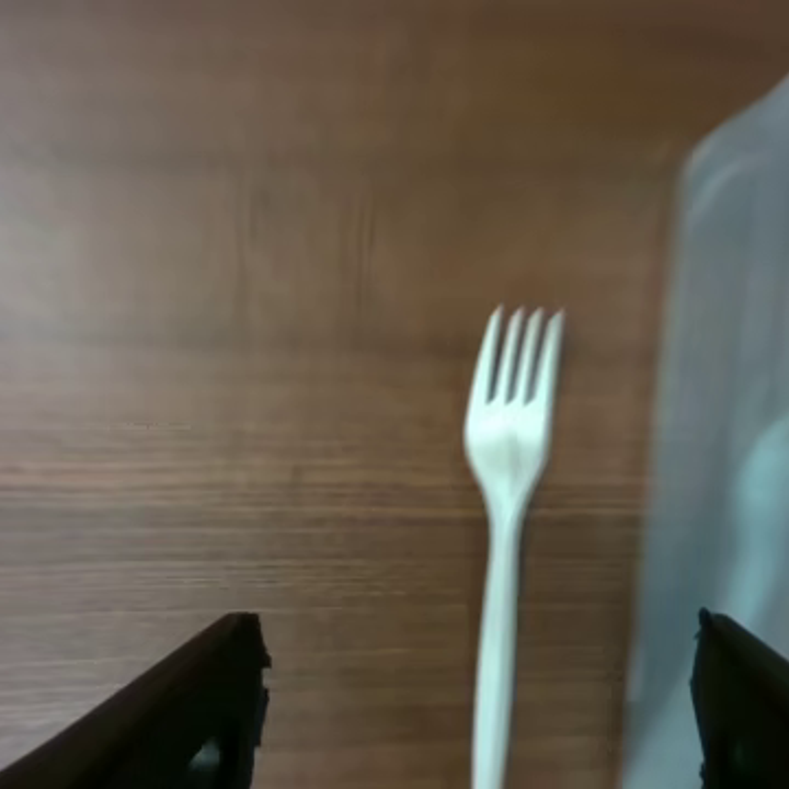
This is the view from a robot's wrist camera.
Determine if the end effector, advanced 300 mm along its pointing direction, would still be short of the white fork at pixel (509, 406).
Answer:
no
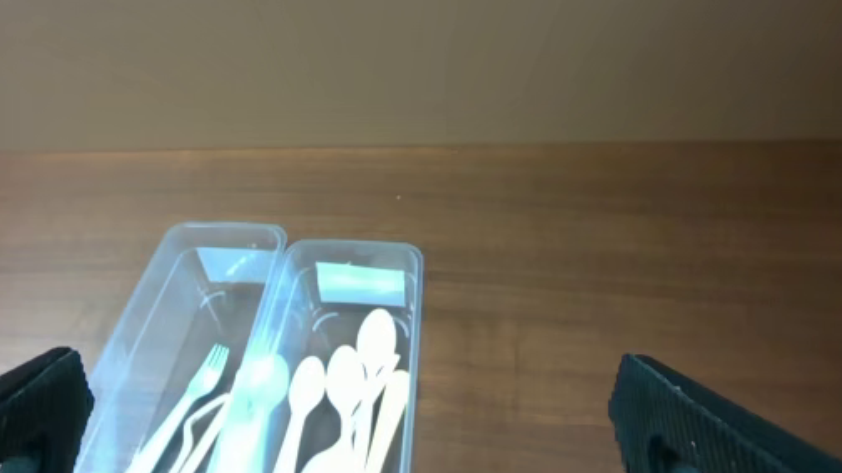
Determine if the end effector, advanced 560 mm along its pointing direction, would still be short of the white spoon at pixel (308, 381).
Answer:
no
